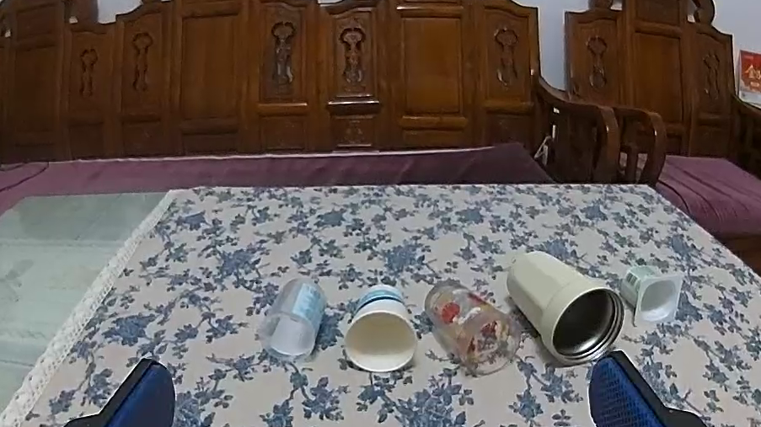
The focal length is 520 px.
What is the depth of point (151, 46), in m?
1.53
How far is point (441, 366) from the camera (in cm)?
51.0
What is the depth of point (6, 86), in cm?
152.3
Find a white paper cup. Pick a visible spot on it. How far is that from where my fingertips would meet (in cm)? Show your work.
Where the fingertips would meet: at (382, 349), depth: about 13.1 cm
White paper cup: at (382, 339), depth: about 49.4 cm
Ahead = object depth - fingertip depth = 49.4 - 13.1 = 36.3 cm
Right of the fingertips: about -0.1 cm
Down from the fingertips: about 8.7 cm
Total distance = sqrt(ahead^2 + right^2 + down^2) = sqrt(36.3^2 + (-0.1)^2 + 8.7^2) = 37.3 cm
